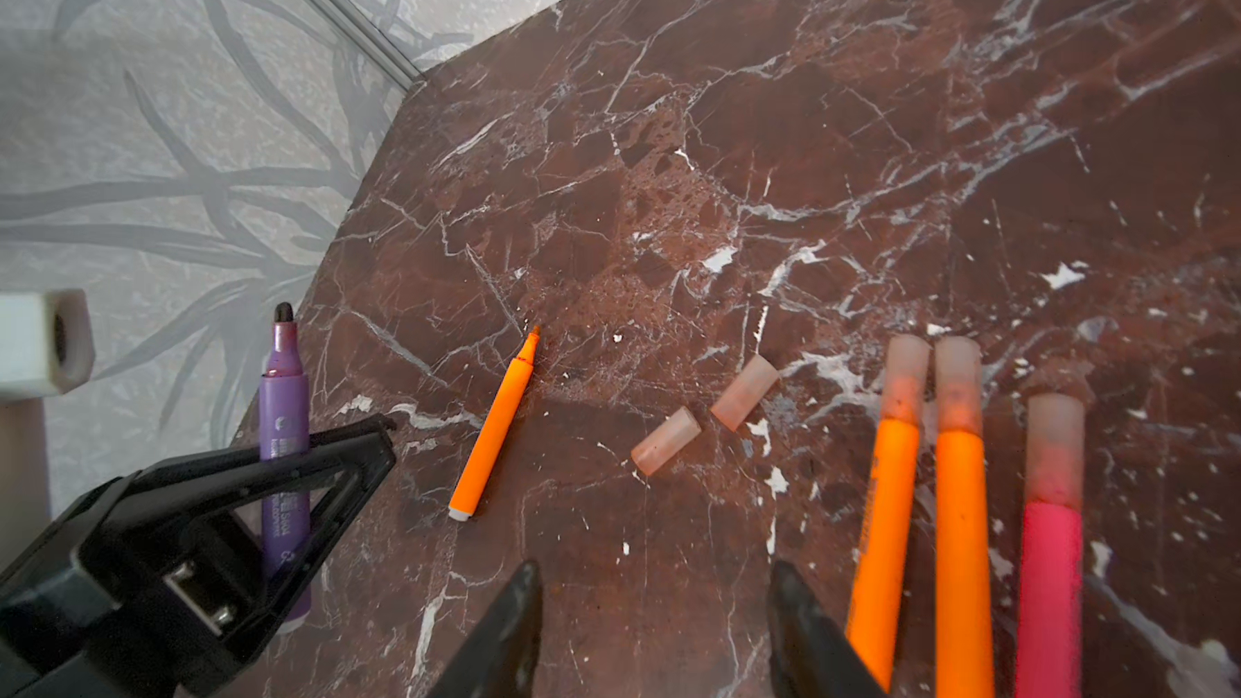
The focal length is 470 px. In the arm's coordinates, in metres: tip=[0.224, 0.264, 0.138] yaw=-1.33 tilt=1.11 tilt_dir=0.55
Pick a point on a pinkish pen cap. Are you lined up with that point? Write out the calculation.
Pinkish pen cap: at (667, 439)
Where the gripper would land if lowered straight down: (810, 601)
Error right in the picture ≈ -0.056 m
Error up in the picture ≈ 0.067 m
Picture right, in the arm's axes = (cos(yaw), sin(yaw)) = (cos(-1.33), sin(-1.33)) = (0.238, -0.971)
Picture up, in the arm's axes = (-sin(yaw), cos(yaw)) = (0.971, 0.238)
Move = error right × picture right + error up × picture up = -0.056 × (0.238, -0.971) + 0.067 × (0.971, 0.238) = (0.052, 0.070) m
Target = tip + move = (0.224, 0.264) + (0.052, 0.070) = (0.276, 0.334) m
Distance to move = √(0.052² + 0.070²) = 0.087 m
Lined up (within 0.02 m)? 0.087 ≥ 0.02, so no
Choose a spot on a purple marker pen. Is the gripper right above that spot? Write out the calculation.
Purple marker pen: at (284, 385)
Where the gripper would land if lowered straight down: (810, 601)
Error right in the picture ≈ -0.150 m
Error up in the picture ≈ 0.068 m
Picture right, in the arm's axes = (cos(yaw), sin(yaw)) = (cos(-1.33), sin(-1.33)) = (0.238, -0.971)
Picture up, in the arm's axes = (-sin(yaw), cos(yaw)) = (0.971, 0.238)
Move = error right × picture right + error up × picture up = -0.150 × (0.238, -0.971) + 0.068 × (0.971, 0.238) = (0.030, 0.162) m
Target = tip + move = (0.224, 0.264) + (0.030, 0.162) = (0.254, 0.426) m
Distance to move = √(0.030² + 0.162²) = 0.165 m
Lined up (within 0.02 m)? 0.165 ≥ 0.02, so no
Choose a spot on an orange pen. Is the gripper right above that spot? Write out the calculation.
Orange pen: at (482, 459)
Where the gripper would land if lowered straight down: (810, 601)
Error right in the picture ≈ -0.185 m
Error up in the picture ≈ 0.076 m
Picture right, in the arm's axes = (cos(yaw), sin(yaw)) = (cos(-1.33), sin(-1.33)) = (0.238, -0.971)
Picture up, in the arm's axes = (-sin(yaw), cos(yaw)) = (0.971, 0.238)
Move = error right × picture right + error up × picture up = -0.185 × (0.238, -0.971) + 0.076 × (0.971, 0.238) = (0.030, 0.198) m
Target = tip + move = (0.224, 0.264) + (0.030, 0.198) = (0.254, 0.462) m
Distance to move = √(0.030² + 0.198²) = 0.200 m
Lined up (within 0.02 m)? 0.200 ≥ 0.02, so no
